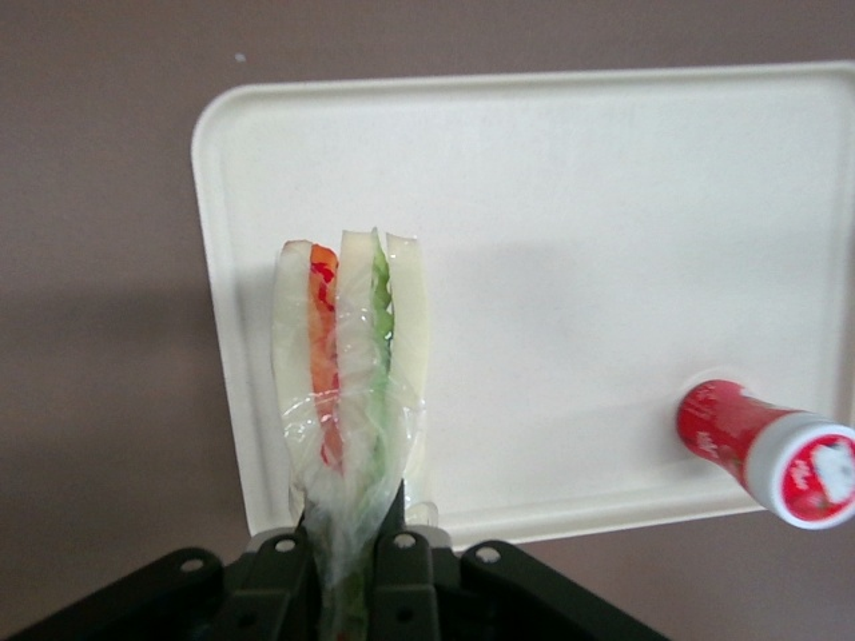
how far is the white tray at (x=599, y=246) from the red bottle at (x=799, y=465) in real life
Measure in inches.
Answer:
5.9
